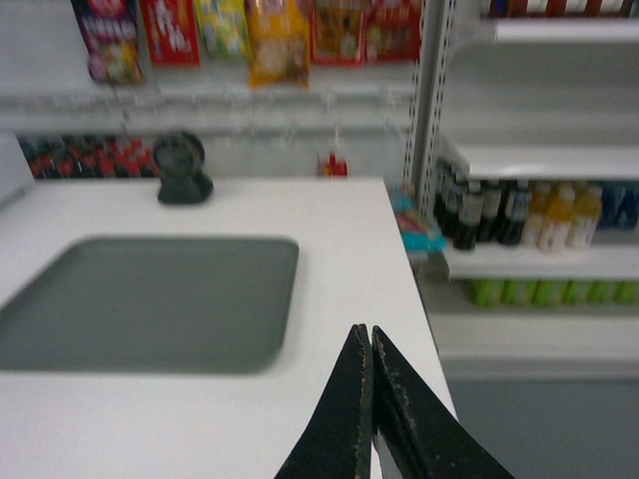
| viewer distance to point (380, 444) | 3.4 inches |
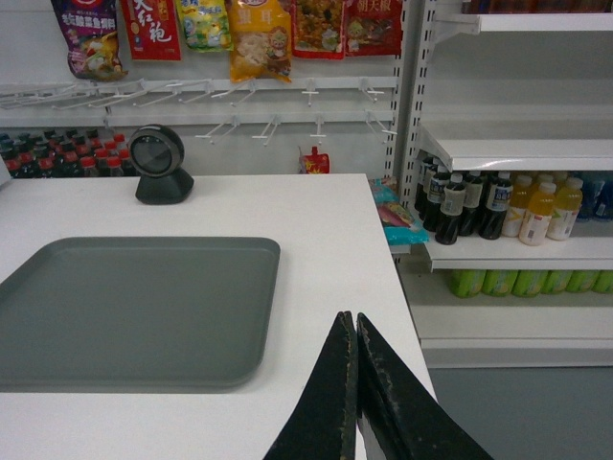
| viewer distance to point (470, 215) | 44.0 inches |
